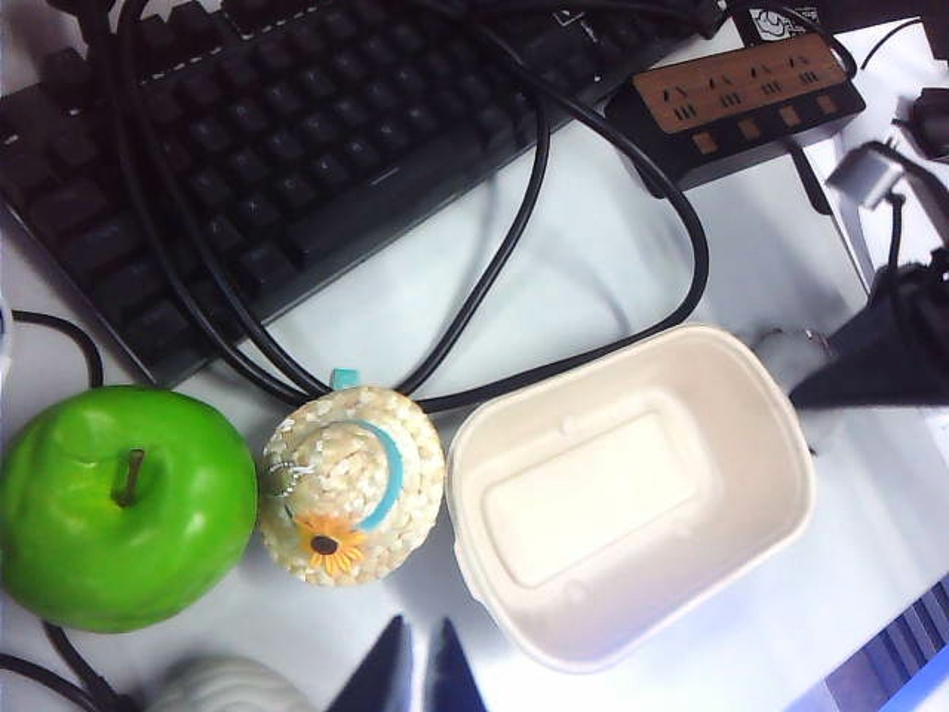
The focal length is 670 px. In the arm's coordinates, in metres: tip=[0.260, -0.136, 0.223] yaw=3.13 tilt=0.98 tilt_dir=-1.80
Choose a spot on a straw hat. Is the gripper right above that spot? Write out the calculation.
Straw hat: at (352, 482)
Spot straight below the gripper: (305, 655)
Gap right in the image ≈ 0.002 m
Gap up in the image ≈ 0.053 m
Image right, in the arm's axes = (cos(yaw), sin(yaw)) = (cos(3.13), sin(3.13)) = (-1.000, 0.012)
Image up, in the arm's axes = (-sin(yaw), cos(yaw)) = (-0.012, -1.000)
Move = gap right · image right + gap up · image up = 0.002 · (-1.000, 0.012) + 0.053 · (-0.012, -1.000) = (-0.003, -0.053) m
Goal = tip + move = (0.260, -0.136) + (-0.003, -0.053) = (0.257, -0.189) m
Distance to move = √((-0.003)² + (-0.053)²) = 0.053 m
Lined up (within 0.02 m)? 0.053 ≥ 0.02, so no
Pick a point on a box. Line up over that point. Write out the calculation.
Box: at (593, 497)
Spot straight below the gripper: (305, 655)
Gap right in the image ≈ 0.130 m
Gap up in the image ≈ 0.075 m
Image right, in the arm's axes = (cos(yaw), sin(yaw)) = (cos(3.13), sin(3.13)) = (-1.000, 0.012)
Image up, in the arm's axes = (-sin(yaw), cos(yaw)) = (-0.012, -1.000)
Move = gap right · image right + gap up · image up = 0.130 · (-1.000, 0.012) + 0.075 · (-0.012, -1.000) = (-0.131, -0.073) m
Goal = tip + move = (0.260, -0.136) + (-0.131, -0.073) = (0.129, -0.209) m
Distance to move = √((-0.131)² + (-0.073)²) = 0.150 m
Lined up already (within 0.02 m)? 0.150 ≥ 0.02, so no
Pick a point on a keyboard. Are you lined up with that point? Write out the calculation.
Keyboard: at (295, 134)
Spot straight below the gripper: (305, 655)
Gap right in the image ≈ -0.036 m
Gap up in the image ≈ 0.212 m
Image right, in the arm's axes = (cos(yaw), sin(yaw)) = (cos(3.13), sin(3.13)) = (-1.000, 0.012)
Image up, in the arm's axes = (-sin(yaw), cos(yaw)) = (-0.012, -1.000)
Move = gap right · image right + gap up · image up = -0.036 · (-1.000, 0.012) + 0.212 · (-0.012, -1.000) = (0.033, -0.212) m
Goal = tip + move = (0.260, -0.136) + (0.033, -0.212) = (0.293, -0.348) m
Distance to move = √(0.033² + (-0.212)²) = 0.215 m
Lined up (within 0.02 m)? 0.215 ≥ 0.02, so no
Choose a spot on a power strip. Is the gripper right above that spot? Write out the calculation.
Power strip: at (743, 88)
Spot straight below the gripper: (305, 655)
Gap right in the image ≈ 0.231 m
Gap up in the image ≈ 0.345 m
Image right, in the arm's axes = (cos(yaw), sin(yaw)) = (cos(3.13), sin(3.13)) = (-1.000, 0.012)
Image up, in the arm's axes = (-sin(yaw), cos(yaw)) = (-0.012, -1.000)
Move = gap right · image right + gap up · image up = 0.231 · (-1.000, 0.012) + 0.345 · (-0.012, -1.000) = (-0.235, -0.342) m
Goal = tip + move = (0.260, -0.136) + (-0.235, -0.342) = (0.025, -0.478) m
Distance to move = √((-0.235)² + (-0.342)²) = 0.415 m
Lined up (within 0.02 m)? 0.415 ≥ 0.02, so no
